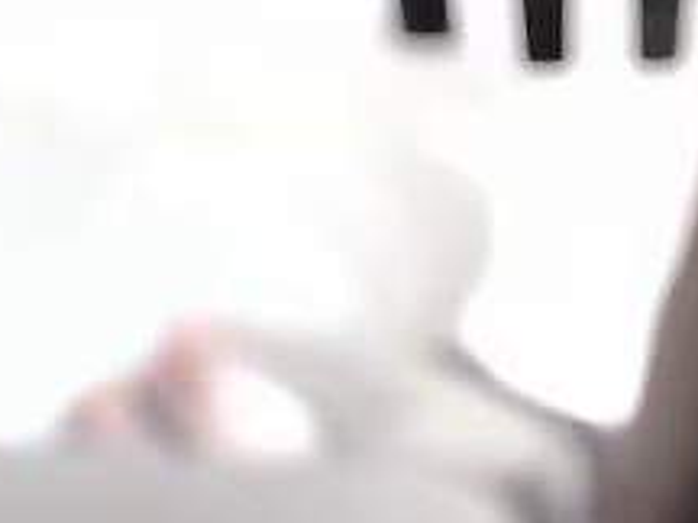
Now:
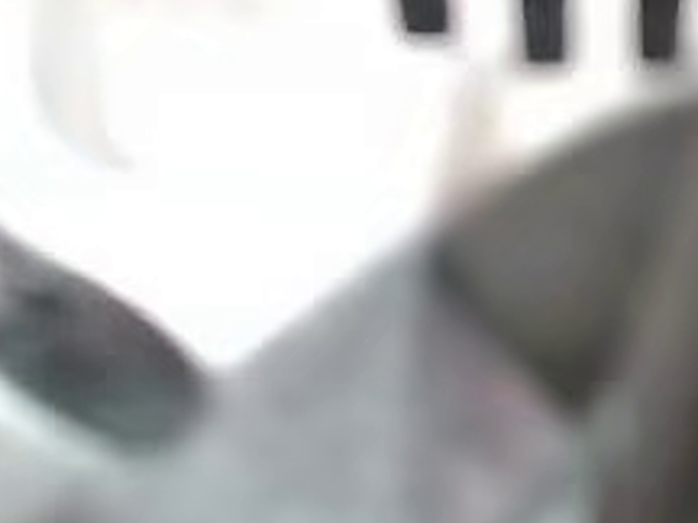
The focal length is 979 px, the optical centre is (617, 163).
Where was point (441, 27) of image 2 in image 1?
on the gripper
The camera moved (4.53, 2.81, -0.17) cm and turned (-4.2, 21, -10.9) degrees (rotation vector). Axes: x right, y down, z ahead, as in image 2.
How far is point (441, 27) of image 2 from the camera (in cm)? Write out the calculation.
In image 1: it moves with the camera, so can't triangulate
Estimated depth ≈ 14.2 cm
